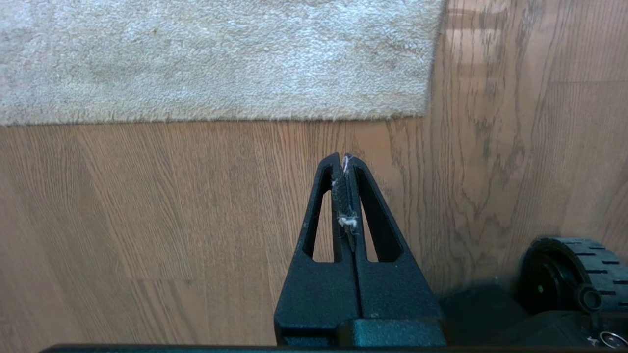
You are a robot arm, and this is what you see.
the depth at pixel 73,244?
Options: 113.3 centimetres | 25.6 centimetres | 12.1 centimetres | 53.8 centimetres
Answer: 53.8 centimetres
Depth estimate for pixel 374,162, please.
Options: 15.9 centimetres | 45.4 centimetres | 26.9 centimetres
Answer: 45.4 centimetres
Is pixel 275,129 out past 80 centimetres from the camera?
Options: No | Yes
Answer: No
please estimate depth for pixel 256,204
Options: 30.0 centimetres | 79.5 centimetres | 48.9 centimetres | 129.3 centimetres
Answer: 48.9 centimetres
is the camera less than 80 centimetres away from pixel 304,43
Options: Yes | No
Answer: Yes
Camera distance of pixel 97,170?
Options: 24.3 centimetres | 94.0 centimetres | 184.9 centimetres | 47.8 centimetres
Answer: 47.8 centimetres
